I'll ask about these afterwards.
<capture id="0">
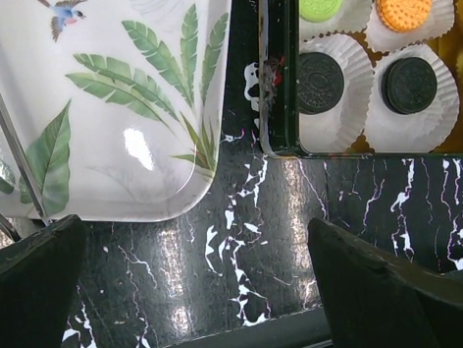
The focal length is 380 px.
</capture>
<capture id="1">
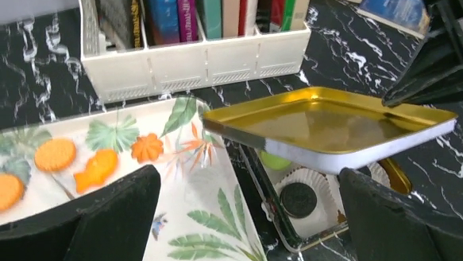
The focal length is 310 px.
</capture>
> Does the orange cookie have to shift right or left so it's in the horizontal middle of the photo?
right
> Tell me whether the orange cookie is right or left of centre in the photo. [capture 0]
right
